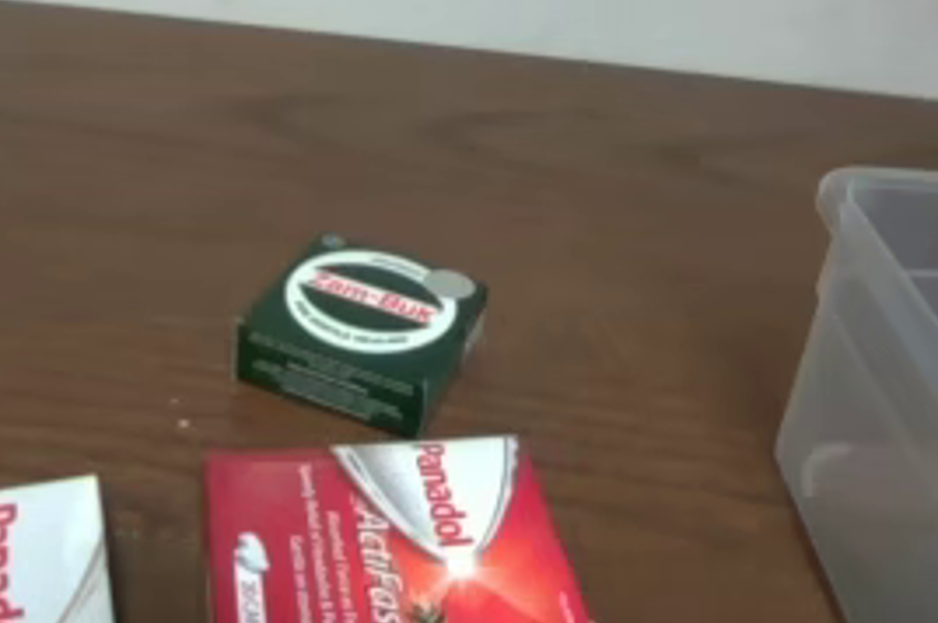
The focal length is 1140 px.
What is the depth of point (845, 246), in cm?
31.4
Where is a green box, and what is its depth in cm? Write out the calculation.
Pixel: (355, 334)
Edges: (260, 294), (458, 364)
Size in pixels = sqrt((458 - 260)^2 + (364 - 294)^2) = 210 px
Real size: about 6.8 cm
Distance = focal length * real size / size in pixels = 1140 * 6.8 / 210 = 36.9 cm
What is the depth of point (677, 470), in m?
0.362
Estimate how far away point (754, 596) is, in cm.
32.2
